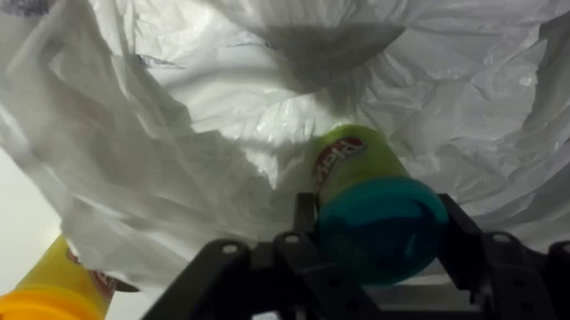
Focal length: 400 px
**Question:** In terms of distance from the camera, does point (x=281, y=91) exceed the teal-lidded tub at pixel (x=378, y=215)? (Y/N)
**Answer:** Y

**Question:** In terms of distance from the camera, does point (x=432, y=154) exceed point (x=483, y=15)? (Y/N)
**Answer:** Y

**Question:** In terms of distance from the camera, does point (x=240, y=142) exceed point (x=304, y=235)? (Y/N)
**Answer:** Y

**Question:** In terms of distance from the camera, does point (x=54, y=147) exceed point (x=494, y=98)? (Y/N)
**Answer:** N

